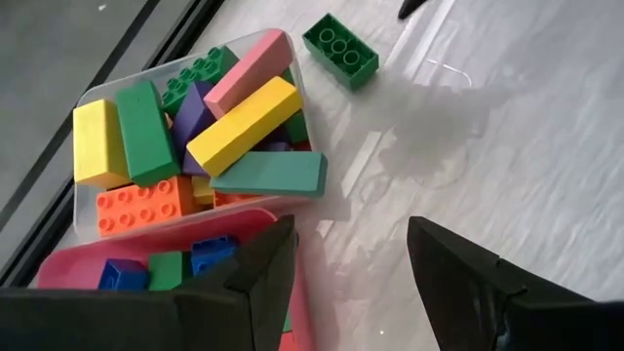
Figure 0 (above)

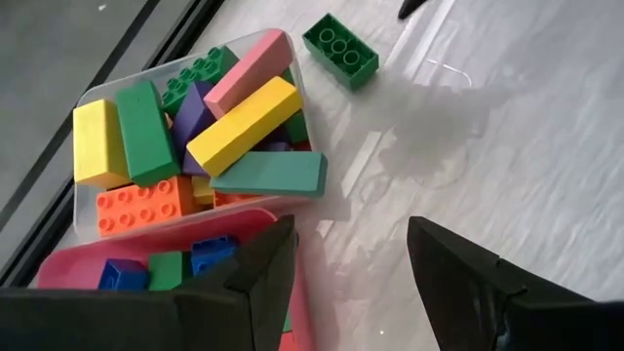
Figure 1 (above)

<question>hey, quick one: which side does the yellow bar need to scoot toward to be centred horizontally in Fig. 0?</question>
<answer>right</answer>
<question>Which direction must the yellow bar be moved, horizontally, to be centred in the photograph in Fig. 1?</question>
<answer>right</answer>
